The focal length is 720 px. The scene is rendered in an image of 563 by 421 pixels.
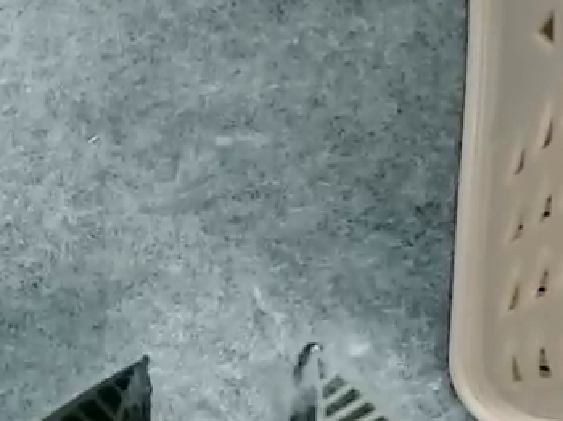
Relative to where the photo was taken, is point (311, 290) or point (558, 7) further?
point (311, 290)

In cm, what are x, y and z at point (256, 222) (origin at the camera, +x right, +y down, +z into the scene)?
(-0.7, 0.3, 20.2)

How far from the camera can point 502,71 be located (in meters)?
0.21

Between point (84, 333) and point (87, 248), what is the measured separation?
24 millimetres

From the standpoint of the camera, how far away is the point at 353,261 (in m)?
0.20

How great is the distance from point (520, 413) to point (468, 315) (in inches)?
1.06

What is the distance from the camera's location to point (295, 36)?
0.22 meters

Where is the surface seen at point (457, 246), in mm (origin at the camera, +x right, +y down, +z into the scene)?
(47, 10, 201)

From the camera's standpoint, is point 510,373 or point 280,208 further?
point 280,208

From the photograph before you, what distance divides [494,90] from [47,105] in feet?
0.41

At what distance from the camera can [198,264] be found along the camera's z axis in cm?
19.8

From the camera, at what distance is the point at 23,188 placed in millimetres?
201

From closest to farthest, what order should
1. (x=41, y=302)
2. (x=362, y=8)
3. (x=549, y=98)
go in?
(x=549, y=98) < (x=41, y=302) < (x=362, y=8)

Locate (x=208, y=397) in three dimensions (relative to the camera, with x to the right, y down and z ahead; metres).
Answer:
(-0.019, 0.049, 0.188)

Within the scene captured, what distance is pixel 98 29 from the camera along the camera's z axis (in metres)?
0.22

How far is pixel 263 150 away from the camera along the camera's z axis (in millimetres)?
209

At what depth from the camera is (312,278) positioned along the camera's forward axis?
0.652 ft

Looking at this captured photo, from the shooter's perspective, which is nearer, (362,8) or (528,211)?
(528,211)

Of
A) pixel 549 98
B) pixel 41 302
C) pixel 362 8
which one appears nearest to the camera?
pixel 549 98

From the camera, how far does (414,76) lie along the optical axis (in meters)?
0.22

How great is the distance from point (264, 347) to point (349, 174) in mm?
54

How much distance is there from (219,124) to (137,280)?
0.166ft
